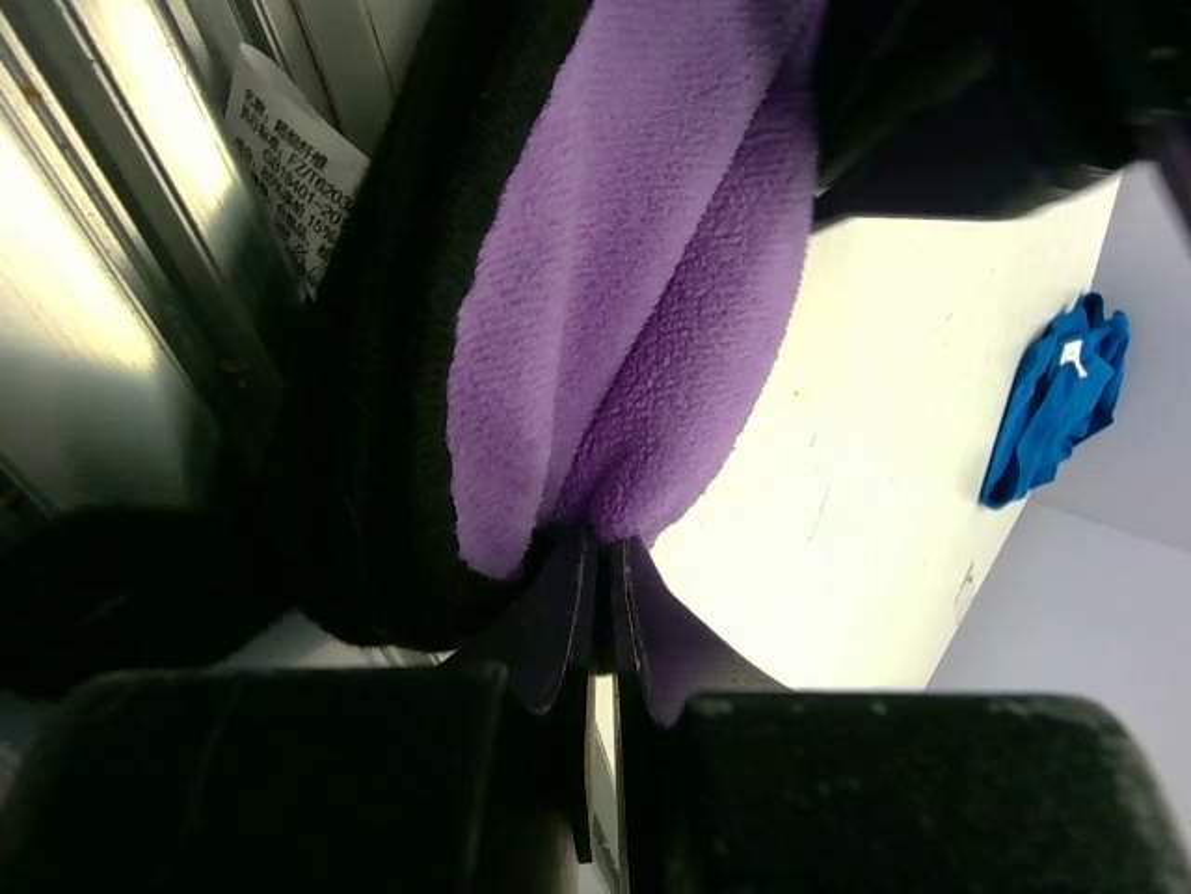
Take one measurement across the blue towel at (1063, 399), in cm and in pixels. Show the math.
Physical size ≈ 18.2 cm
Opposite edges: (1037, 484), (1095, 295)
Size in pixels = √((1095 - 1037)² + (484 - 295)²) = 198 px
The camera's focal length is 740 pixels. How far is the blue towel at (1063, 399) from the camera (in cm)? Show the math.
Distance from the camera = focal length · physical size / size in pixels = 740 · 18.2 / 198 = 68.0 cm
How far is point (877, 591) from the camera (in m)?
0.417
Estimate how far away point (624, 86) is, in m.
0.106
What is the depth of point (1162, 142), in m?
0.085
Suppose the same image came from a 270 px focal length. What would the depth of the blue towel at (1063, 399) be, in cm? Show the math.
Distance from the camera = focal length · physical size / size in pixels = 270 · 18.2 / 198 = 24.8 cm
